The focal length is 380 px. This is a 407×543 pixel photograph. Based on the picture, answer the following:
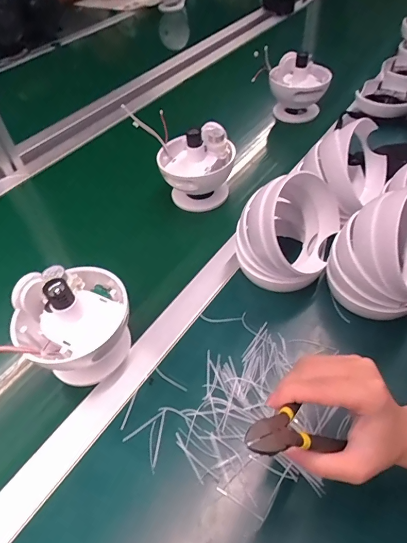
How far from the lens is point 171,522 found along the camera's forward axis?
1.057 ft

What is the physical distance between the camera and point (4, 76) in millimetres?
1215

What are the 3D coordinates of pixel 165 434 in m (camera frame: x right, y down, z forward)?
(-0.038, 0.159, 0.368)

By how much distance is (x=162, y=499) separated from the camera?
1.095ft

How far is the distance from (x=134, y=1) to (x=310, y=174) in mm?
1461

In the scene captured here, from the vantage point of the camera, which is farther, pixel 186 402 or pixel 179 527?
pixel 186 402

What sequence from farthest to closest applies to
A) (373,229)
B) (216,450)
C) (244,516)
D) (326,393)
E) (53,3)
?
(53,3), (373,229), (216,450), (244,516), (326,393)

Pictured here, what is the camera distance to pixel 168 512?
32.7cm

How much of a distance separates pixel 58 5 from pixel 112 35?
0.47 m

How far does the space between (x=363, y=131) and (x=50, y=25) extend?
1126 millimetres

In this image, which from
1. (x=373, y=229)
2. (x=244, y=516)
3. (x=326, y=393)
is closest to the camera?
(x=326, y=393)

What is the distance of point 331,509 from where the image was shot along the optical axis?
0.32 meters

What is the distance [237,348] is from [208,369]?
0.04 meters

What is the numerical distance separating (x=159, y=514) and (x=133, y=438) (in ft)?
0.23

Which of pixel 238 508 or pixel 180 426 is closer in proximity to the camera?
pixel 238 508

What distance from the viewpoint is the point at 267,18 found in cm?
125.8

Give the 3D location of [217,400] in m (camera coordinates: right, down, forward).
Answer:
(0.014, 0.132, 0.387)

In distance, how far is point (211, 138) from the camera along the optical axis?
1.862ft

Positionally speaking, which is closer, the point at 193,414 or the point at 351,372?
the point at 351,372

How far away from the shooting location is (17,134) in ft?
4.43

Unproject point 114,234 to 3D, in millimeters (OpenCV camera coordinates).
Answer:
(-218, -90, 919)

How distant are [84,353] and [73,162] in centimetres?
58.1

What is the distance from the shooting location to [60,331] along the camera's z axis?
37.9cm
